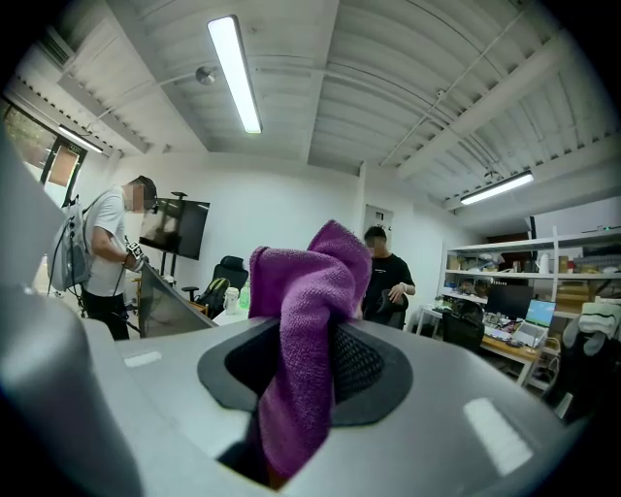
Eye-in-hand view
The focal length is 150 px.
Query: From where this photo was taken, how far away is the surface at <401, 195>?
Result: 186 centimetres.
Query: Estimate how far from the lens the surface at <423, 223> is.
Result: 202 centimetres.
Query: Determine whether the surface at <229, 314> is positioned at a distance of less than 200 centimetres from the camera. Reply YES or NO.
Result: YES.
